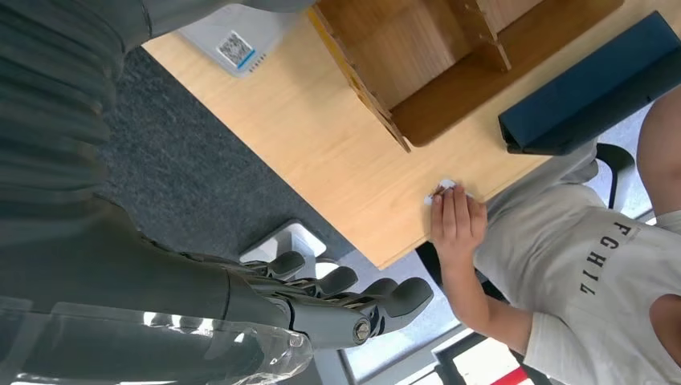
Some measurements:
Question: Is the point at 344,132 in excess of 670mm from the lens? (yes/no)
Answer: no

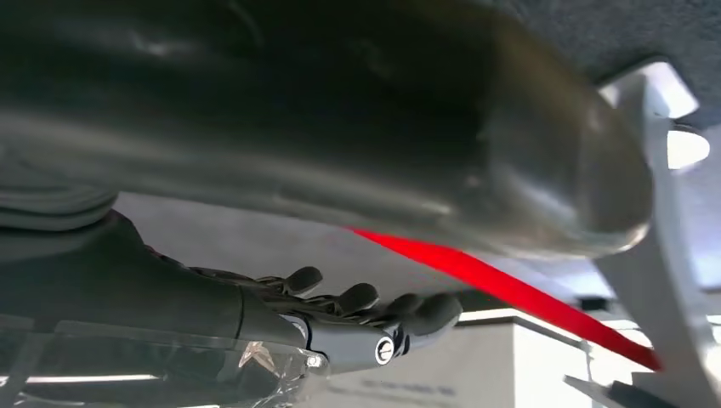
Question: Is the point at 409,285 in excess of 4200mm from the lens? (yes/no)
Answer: no

